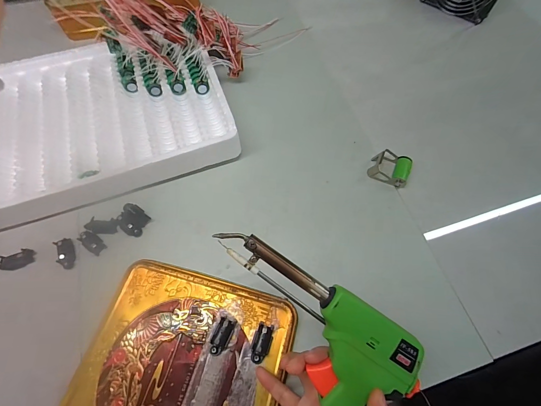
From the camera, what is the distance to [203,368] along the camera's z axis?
274 millimetres

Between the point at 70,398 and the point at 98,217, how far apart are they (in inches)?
7.31

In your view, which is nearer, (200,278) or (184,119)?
(200,278)

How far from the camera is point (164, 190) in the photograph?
0.368 m

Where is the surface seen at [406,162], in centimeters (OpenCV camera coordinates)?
(17.8, -5.3, 37.4)

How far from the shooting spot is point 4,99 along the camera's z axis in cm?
40.1

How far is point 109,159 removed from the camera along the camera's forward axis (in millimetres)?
357

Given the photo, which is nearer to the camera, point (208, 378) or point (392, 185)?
point (208, 378)

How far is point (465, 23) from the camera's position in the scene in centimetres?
52.1

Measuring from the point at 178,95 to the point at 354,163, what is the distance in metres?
0.273

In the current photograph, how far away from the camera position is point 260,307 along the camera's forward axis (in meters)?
0.301

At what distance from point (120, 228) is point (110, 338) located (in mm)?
124

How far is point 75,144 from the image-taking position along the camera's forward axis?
372mm

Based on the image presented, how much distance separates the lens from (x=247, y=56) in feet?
1.530

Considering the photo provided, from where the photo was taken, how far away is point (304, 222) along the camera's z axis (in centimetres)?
36.0

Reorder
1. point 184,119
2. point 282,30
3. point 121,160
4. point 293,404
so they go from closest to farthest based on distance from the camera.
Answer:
point 293,404 → point 121,160 → point 184,119 → point 282,30

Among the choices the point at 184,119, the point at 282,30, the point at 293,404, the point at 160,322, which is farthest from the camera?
the point at 282,30

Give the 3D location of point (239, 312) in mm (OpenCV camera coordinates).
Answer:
(-32, 114, 298)

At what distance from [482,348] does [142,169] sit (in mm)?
426

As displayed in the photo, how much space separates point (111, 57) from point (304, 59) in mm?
300

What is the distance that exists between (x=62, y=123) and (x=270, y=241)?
1.065ft

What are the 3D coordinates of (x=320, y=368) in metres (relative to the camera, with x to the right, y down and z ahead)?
(0.039, 0.131, 0.227)
